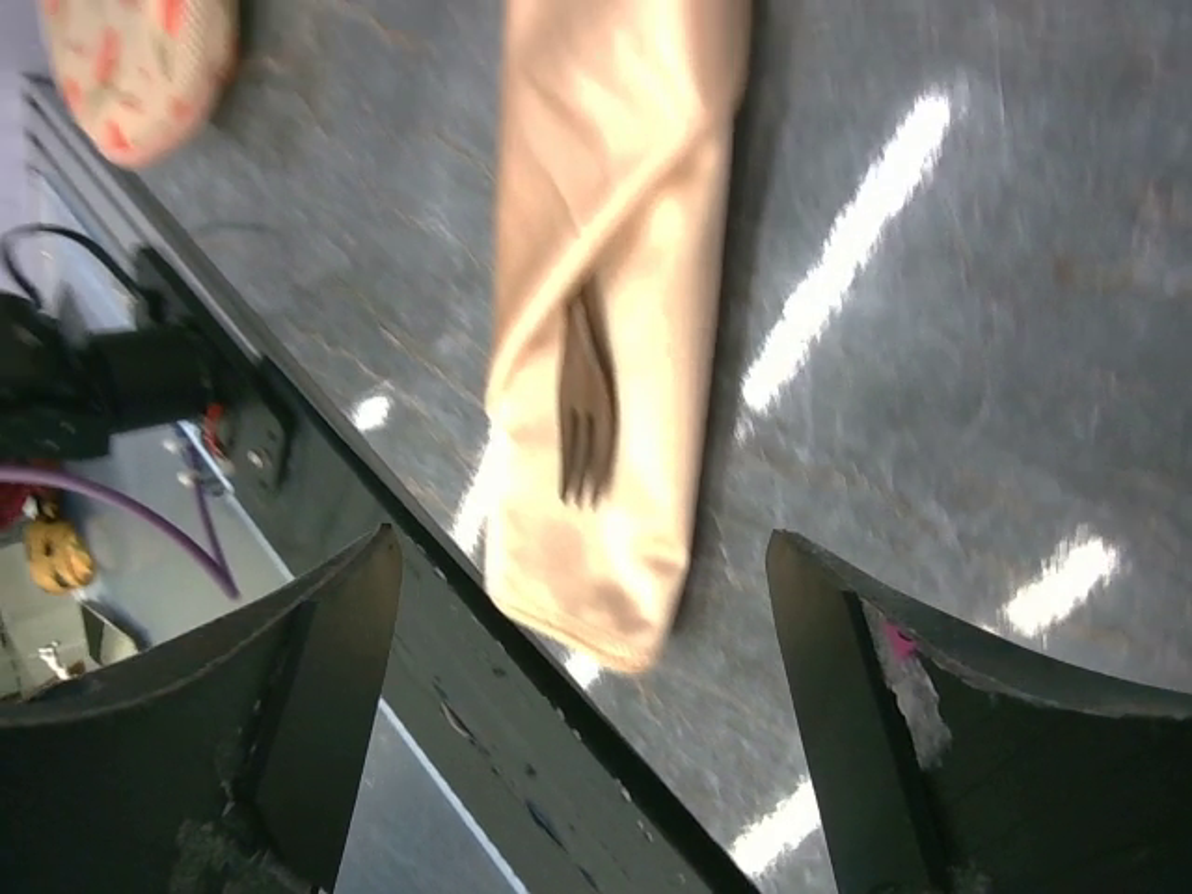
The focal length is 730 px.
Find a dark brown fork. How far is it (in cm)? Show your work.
Pixel: (585, 377)
Edge pixels: (588, 282), (588, 503)
Apparent size = 503 - 282 = 221 px
Real size: about 7.7 cm
Depth = focal length * real size / apparent size = 730 * 7.7 / 221 = 25.4 cm
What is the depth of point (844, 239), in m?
0.199
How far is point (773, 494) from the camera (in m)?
0.233
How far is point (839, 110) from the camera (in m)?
0.192
